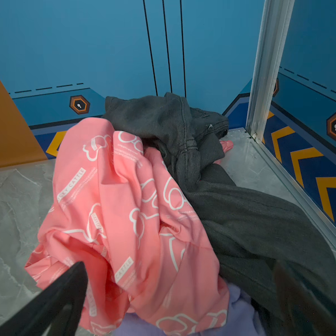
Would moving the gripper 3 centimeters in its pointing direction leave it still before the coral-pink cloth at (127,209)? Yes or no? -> yes
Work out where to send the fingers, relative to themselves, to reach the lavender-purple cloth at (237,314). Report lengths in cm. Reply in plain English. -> 5.4 centimeters right, 10.7 centimeters down and 3.3 centimeters forward to reach the lavender-purple cloth at (237,314).
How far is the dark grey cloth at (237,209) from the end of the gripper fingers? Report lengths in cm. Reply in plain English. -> I estimate 13.4 centimeters.
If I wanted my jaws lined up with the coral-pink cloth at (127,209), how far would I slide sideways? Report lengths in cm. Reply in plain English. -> 4.5 centimeters left to line up with the coral-pink cloth at (127,209).
